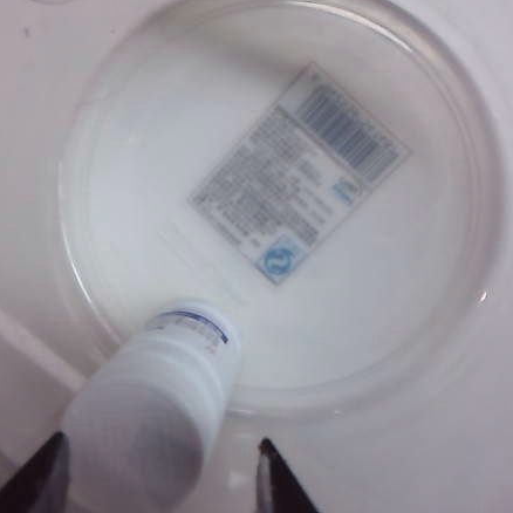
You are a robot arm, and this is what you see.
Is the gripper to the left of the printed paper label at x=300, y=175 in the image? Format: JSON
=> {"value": true}
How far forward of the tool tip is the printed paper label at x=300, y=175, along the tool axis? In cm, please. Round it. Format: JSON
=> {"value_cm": 9}
